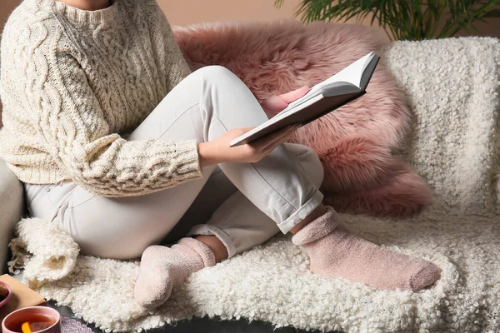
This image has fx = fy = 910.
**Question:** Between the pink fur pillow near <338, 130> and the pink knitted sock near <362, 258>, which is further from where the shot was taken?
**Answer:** pink fur pillow

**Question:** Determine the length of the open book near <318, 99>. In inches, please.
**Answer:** 10.6

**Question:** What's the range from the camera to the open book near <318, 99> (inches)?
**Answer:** 53.0

